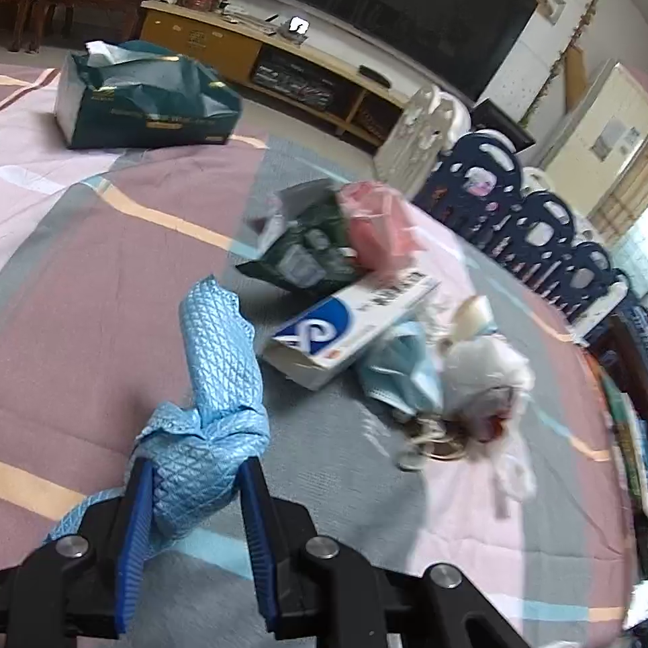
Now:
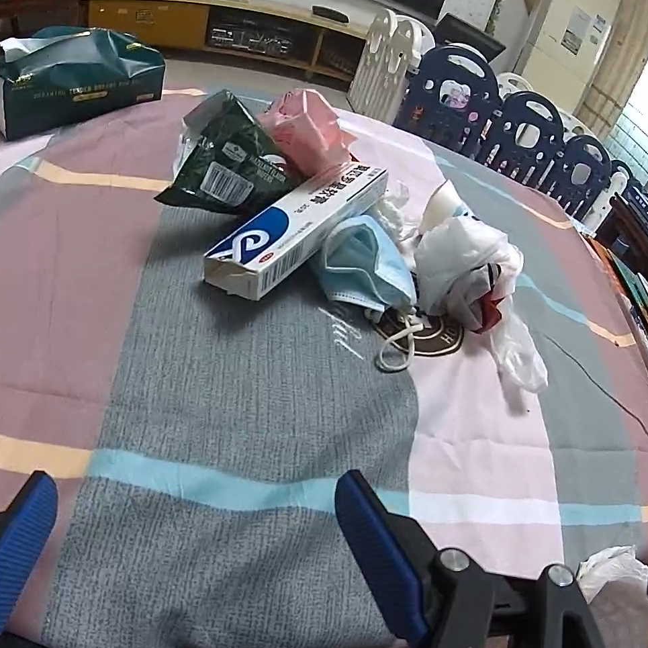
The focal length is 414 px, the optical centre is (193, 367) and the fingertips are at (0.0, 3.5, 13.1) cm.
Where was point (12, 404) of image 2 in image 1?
[63, 450]
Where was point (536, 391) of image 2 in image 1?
[521, 500]
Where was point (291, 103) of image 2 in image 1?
[370, 197]
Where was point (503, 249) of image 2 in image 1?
[523, 373]
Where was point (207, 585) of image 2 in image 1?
out of view
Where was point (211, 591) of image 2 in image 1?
out of view
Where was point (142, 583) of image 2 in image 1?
[184, 646]
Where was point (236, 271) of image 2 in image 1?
[303, 362]
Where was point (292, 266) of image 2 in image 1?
[347, 363]
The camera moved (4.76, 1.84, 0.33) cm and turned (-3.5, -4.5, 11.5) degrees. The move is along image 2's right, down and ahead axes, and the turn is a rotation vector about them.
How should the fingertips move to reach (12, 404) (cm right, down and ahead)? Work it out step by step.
In image 1: (63, 450)
Lens distortion: too large to triangulate
Depth by eye ≈ 17.7 cm
Right of the camera ≈ -8.3 cm
Down from the camera ≈ 1.7 cm
From the fingertips = (right, down, depth) − fingertips = (-8.3, 1.7, 17.7) − (0.0, 3.5, 13.1) = (-8.3, -1.8, 4.6) cm
Between the fingers? no
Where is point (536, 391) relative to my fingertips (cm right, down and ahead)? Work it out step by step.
In image 1: (521, 500)
Lens distortion: too large to triangulate
Depth by eye ≈ 19.6 cm
Right of the camera ≈ 21.9 cm
Down from the camera ≈ 1.5 cm
From the fingertips = (right, down, depth) − fingertips = (21.9, 1.5, 19.6) − (0.0, 3.5, 13.1) = (21.9, -2.0, 6.5) cm
Between the fingers? no
